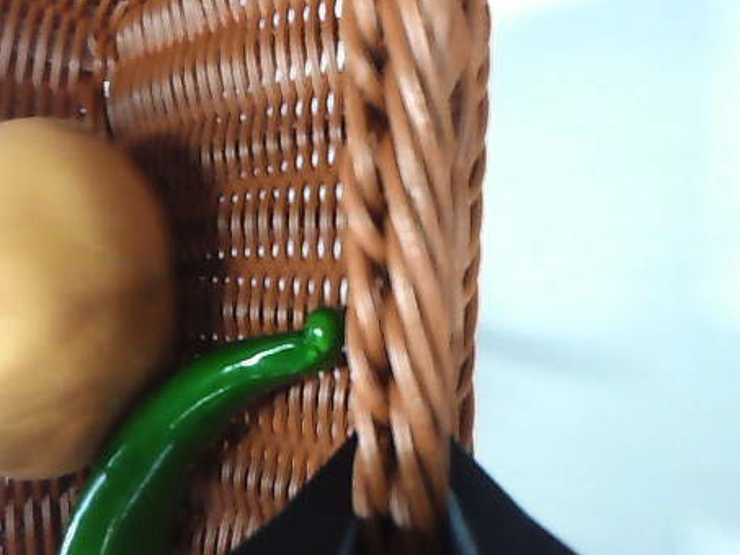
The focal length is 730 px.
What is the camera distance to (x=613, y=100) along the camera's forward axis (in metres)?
0.301

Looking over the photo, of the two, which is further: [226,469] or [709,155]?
[709,155]

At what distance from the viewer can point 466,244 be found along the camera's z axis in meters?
0.110

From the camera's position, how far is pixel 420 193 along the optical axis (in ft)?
0.330

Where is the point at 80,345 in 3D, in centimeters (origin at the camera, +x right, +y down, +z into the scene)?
(-6.8, 1.6, 17.5)

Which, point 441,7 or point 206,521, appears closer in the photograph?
point 441,7

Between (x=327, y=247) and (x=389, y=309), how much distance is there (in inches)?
3.17

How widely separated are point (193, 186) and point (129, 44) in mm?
53

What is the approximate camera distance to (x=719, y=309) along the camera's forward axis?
0.256 meters

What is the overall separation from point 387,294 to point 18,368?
0.105 m

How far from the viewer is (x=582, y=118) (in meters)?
0.306

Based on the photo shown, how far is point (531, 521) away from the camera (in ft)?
0.309

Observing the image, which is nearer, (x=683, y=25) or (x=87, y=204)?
(x=87, y=204)

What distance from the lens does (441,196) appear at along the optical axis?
0.102 metres

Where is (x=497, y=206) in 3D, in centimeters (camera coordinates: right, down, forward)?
(5.5, -3.0, 31.4)

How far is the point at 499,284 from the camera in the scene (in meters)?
0.304

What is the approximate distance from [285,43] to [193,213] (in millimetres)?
55
